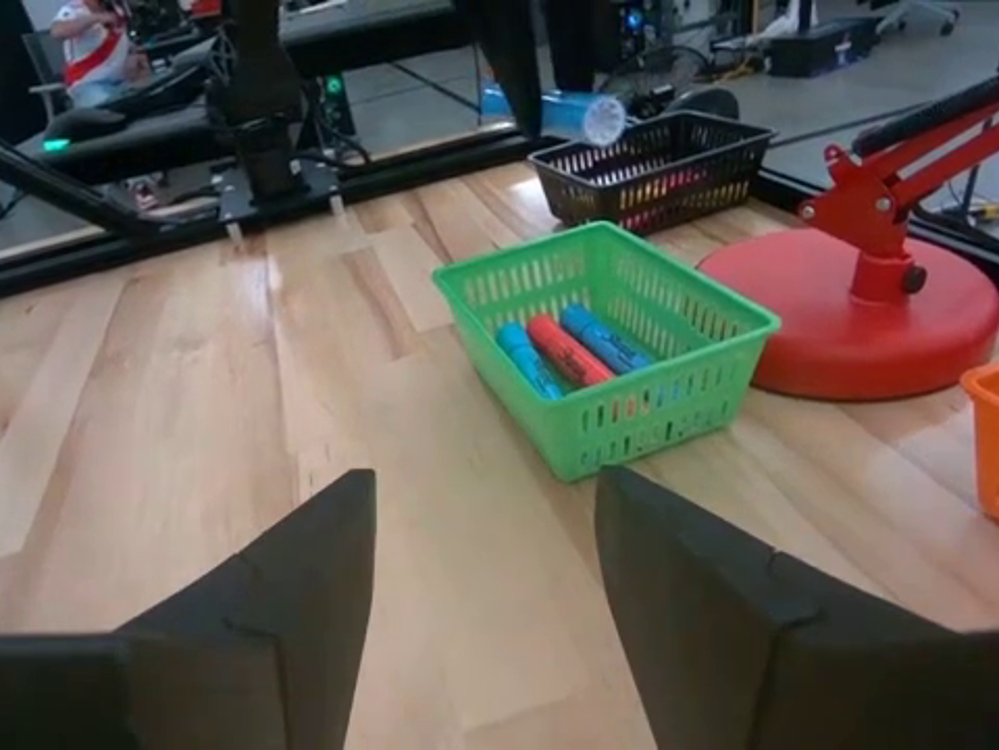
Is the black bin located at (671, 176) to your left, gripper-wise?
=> no
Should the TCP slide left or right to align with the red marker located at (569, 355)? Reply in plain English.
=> To line up with the red marker located at (569, 355), the gripper must shift right.
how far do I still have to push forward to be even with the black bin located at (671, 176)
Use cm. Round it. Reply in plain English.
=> Depth-wise, along the approach, the black bin located at (671, 176) lies in front of the fingers by 41 centimeters.
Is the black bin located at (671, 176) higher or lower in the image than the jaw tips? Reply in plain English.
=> In the image, the black bin located at (671, 176) appears higher than the jaw tips.
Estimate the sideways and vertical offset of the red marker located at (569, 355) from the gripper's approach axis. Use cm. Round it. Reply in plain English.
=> To center the red marker located at (569, 355) on the tool axis, the gripper moves 7 centimeters to the right and 6 centimeters down.
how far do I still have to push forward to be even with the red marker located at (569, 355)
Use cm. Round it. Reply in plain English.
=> Only counting the approach direction, the red marker located at (569, 355) is forward of the fingertip plane by 25 centimeters.
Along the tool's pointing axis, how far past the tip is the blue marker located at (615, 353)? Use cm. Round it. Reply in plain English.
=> Moving straight along its axis, the tool tip reaches the level of the blue marker located at (615, 353) after 24 centimeters.
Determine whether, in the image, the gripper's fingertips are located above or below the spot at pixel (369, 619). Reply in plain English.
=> The gripper's fingertips appear above the spot at pixel (369, 619) in the image.
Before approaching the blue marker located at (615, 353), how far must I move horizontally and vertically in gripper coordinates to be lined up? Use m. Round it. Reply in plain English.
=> In the gripper's frame, pointing the fingers straight at the blue marker located at (615, 353) calls for a shift of 0.09 meters to the right and 0.05 meters down.
